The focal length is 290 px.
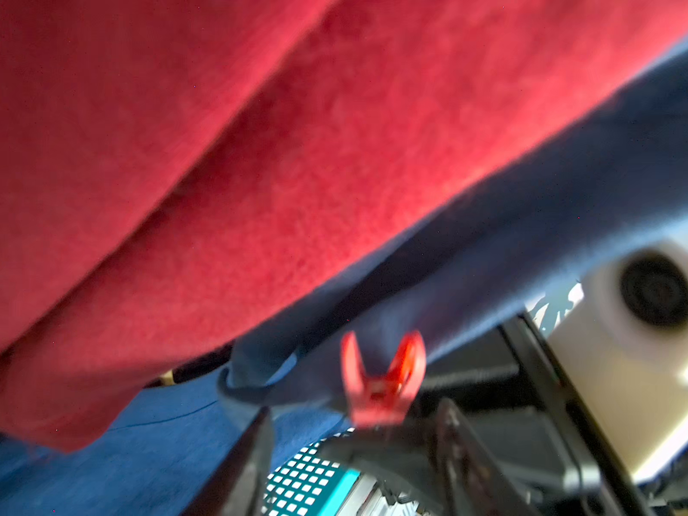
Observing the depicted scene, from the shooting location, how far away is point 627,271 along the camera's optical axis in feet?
0.287

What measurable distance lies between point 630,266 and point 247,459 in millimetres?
121

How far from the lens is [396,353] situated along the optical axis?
4.00 inches

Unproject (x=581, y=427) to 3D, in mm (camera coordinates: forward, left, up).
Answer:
(110, -91, -61)

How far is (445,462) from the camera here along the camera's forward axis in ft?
0.249

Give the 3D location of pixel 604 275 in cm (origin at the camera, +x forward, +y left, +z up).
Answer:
(9.3, -8.6, -0.5)

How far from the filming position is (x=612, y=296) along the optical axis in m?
0.093

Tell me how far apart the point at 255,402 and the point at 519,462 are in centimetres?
9.9

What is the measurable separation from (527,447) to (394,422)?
0.045 meters

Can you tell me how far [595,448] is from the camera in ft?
0.348

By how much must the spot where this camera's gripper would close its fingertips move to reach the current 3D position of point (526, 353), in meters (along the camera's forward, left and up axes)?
(0.024, -0.074, 0.011)

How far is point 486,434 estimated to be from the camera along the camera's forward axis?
9.9 centimetres

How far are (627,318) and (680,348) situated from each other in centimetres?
1.4

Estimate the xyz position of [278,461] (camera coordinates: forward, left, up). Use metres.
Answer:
(0.264, 0.058, -0.170)

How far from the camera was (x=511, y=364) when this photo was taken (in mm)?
115

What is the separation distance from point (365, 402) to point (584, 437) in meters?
0.086

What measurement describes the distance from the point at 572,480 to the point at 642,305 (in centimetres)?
5.6

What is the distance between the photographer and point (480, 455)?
0.069 m

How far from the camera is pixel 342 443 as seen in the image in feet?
0.342
